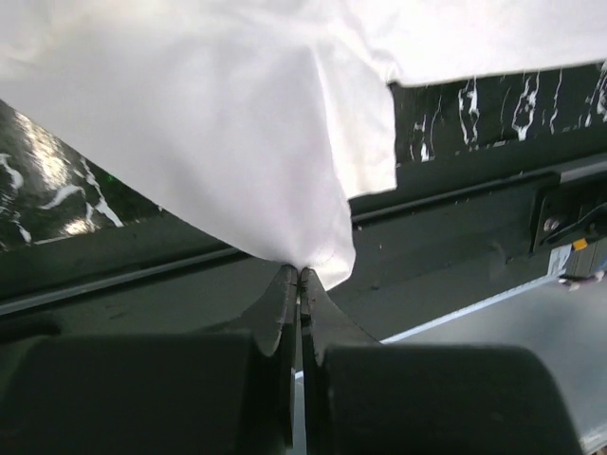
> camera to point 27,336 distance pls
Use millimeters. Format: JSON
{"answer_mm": 225}
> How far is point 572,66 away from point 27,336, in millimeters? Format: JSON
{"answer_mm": 460}
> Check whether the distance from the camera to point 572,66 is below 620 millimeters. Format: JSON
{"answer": true}
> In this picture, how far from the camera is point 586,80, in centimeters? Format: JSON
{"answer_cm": 32.7}
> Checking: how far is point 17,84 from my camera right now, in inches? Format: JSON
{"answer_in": 7.1}
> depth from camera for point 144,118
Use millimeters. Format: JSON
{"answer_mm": 205}
